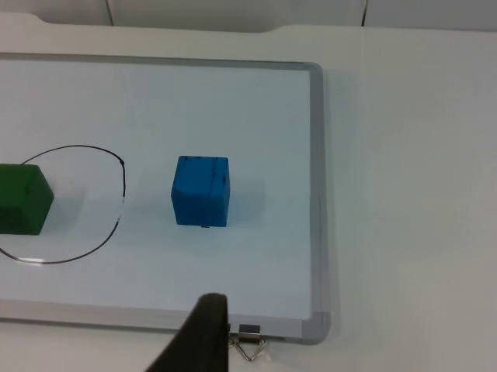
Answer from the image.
the little binder clip at (x=250, y=346) ↔ the whiteboard at (x=314, y=194) distance: 17.9 centimetres
breadth of the blue cube at (x=201, y=191): 5.5 centimetres
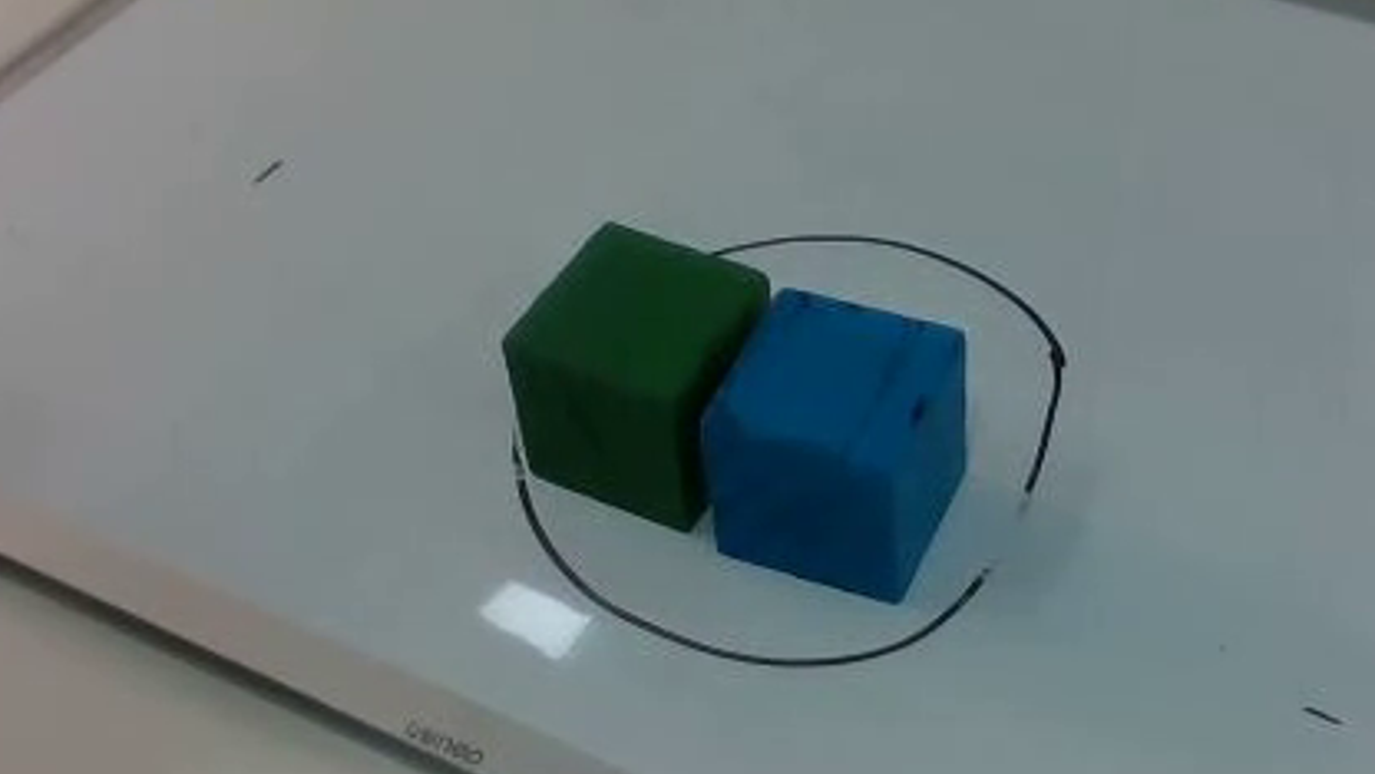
breadth of the green cube at (x=626, y=365): 5.4 centimetres
